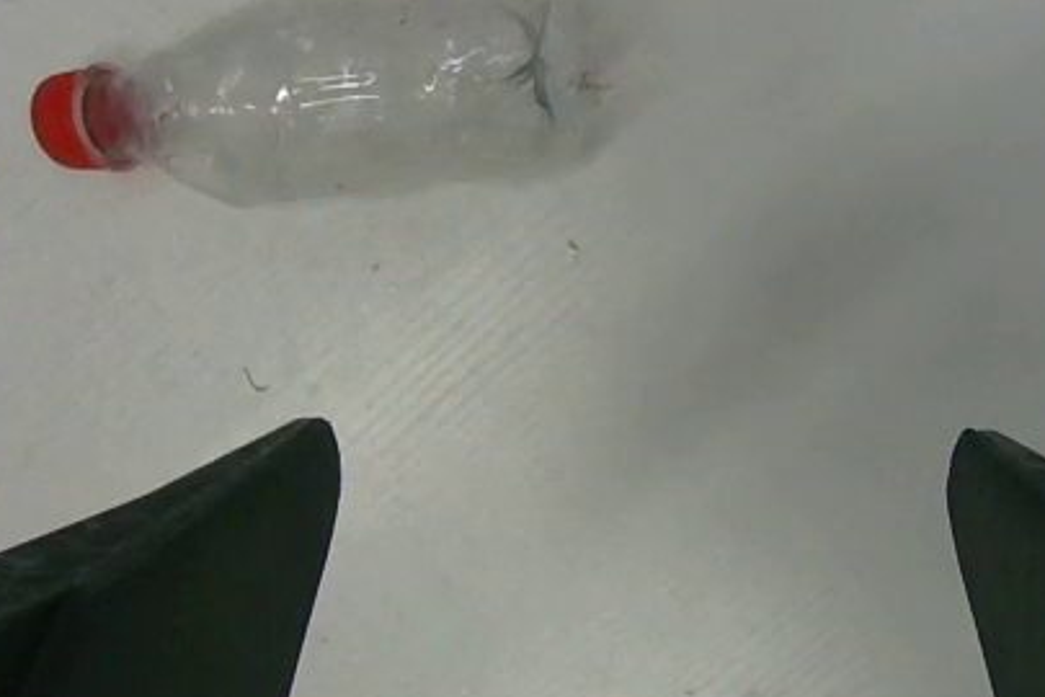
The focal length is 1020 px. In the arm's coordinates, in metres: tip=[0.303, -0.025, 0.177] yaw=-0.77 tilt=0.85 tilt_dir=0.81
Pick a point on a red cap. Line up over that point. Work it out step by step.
Red cap: pixel (58, 122)
Where the gripper would land: (658, 367)
Gap right in the picture ≈ -0.176 m
Gap up in the picture ≈ 0.073 m
Picture right, in the arm's axes = (cos(yaw), sin(yaw)) = (cos(-0.77), sin(-0.77)) = (0.718, -0.696)
Picture up, in the arm's axes = (-sin(yaw), cos(yaw)) = (0.696, 0.718)
Move = gap right × picture right + gap up × picture up = -0.176 × (0.718, -0.696) + 0.073 × (0.696, 0.718) = (-0.076, 0.175) m
Goal = tip + move = (0.303, -0.025) + (-0.076, 0.175) = (0.227, 0.150) m
Length of the move = √((-0.076)² + 0.175²) = 0.191 m
Lined up before moving (within 0.02 m)? 0.191 ≥ 0.02, so no
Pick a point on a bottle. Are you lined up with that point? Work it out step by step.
Bottle: pixel (344, 89)
Where the gripper would land: (658, 367)
Gap right in the picture ≈ -0.083 m
Gap up in the picture ≈ 0.077 m
Picture right, in the arm's axes = (cos(yaw), sin(yaw)) = (cos(-0.77), sin(-0.77)) = (0.718, -0.696)
Picture up, in the arm's axes = (-sin(yaw), cos(yaw)) = (0.696, 0.718)
Move = gap right × picture right + gap up × picture up = -0.083 × (0.718, -0.696) + 0.077 × (0.696, 0.718) = (-0.006, 0.113) m
Goal = tip + move = (0.303, -0.025) + (-0.006, 0.113) = (0.297, 0.088) m
Length of the move = √((-0.006)² + 0.113²) = 0.113 m
Lined up (within 0.02 m)? 0.113 ≥ 0.02, so no
